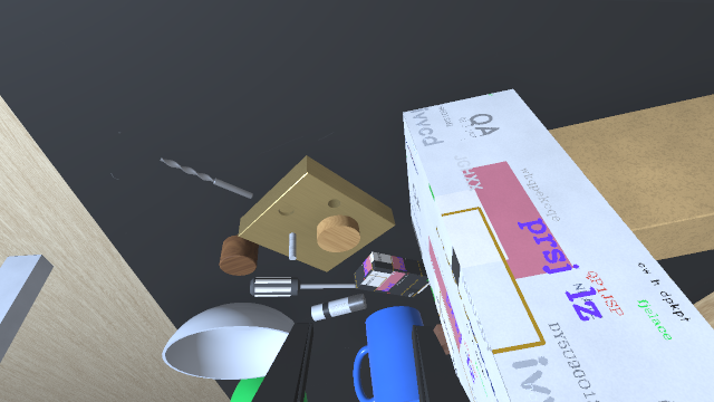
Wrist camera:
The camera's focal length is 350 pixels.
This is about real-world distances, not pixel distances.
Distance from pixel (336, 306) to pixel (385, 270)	0.097m
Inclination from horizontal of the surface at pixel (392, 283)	0 degrees
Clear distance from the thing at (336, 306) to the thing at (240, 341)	0.019m
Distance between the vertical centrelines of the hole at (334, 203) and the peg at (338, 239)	0.032m
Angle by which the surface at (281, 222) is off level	0 degrees
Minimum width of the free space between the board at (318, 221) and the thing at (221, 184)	0.008m
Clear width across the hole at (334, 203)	0.010m
